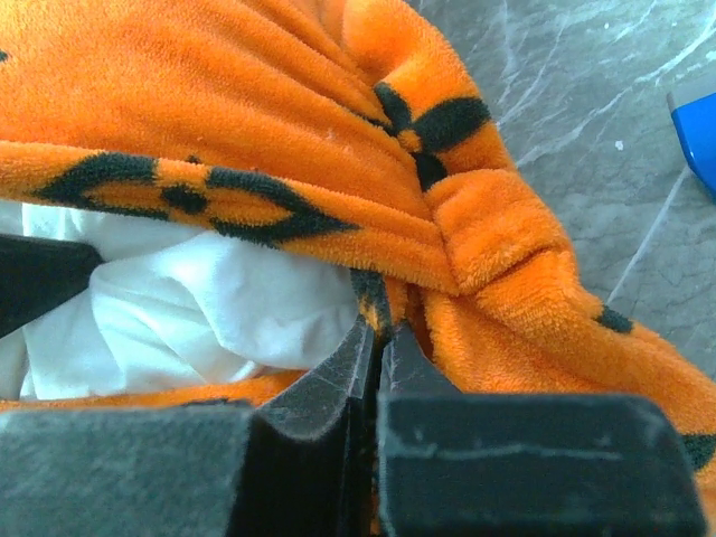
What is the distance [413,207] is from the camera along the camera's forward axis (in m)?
0.150

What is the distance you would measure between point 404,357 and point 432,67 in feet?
0.324

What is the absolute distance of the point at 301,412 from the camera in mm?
77

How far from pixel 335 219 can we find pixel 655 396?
0.315 ft

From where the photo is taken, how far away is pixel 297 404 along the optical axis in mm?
81

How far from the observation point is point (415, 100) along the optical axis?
156mm

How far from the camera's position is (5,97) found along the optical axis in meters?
0.147

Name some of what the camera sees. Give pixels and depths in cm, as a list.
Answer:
- exposed pillow [192, 303]: 15.0 cm
- pillowcase [261, 91]: 14.9 cm

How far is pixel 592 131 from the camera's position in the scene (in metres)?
0.229

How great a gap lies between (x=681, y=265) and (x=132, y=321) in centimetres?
20.1

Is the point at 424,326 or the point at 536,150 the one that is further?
the point at 536,150

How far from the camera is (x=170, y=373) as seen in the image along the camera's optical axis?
0.153m

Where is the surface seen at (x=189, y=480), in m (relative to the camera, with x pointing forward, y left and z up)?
(0.032, 0.011, -0.013)

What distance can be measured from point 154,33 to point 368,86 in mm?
66

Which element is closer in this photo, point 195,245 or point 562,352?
point 562,352

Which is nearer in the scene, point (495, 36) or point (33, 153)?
point (33, 153)

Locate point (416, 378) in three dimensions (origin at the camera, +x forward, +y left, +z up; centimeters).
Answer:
(9.1, -1.1, -2.1)

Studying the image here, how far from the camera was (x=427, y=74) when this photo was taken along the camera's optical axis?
15.4cm
